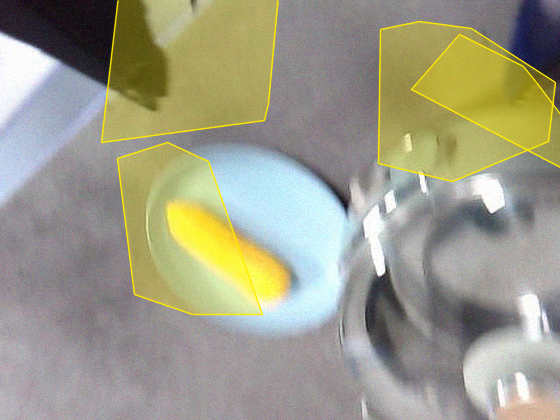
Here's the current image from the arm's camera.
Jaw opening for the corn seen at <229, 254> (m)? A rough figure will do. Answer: 0.04
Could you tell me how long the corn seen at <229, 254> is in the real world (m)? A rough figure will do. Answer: 0.13
